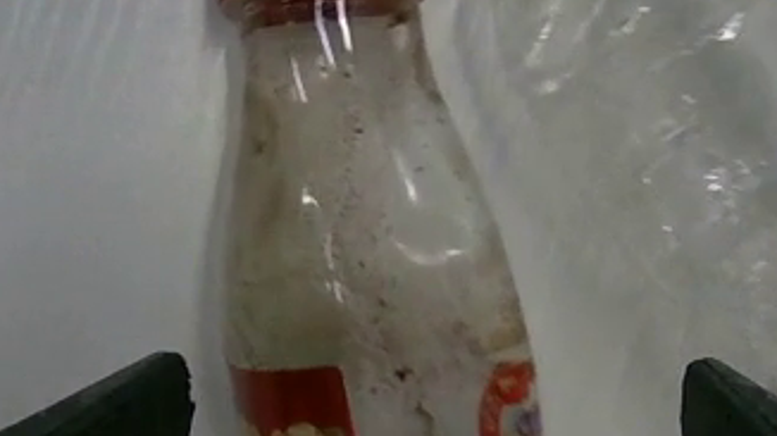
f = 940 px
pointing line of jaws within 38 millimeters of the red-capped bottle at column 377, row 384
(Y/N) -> Y
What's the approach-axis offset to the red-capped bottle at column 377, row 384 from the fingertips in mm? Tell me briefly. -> The red-capped bottle at column 377, row 384 is 8 millimeters ahead.
